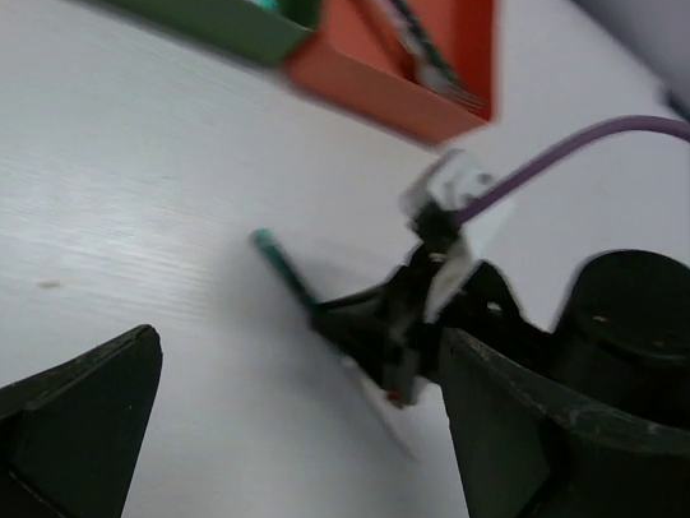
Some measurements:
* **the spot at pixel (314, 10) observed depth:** 37 cm
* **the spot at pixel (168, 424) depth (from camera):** 31 cm
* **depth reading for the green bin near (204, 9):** 33 cm
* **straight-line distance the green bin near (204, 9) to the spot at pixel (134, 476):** 30 cm
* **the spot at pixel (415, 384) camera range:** 30 cm
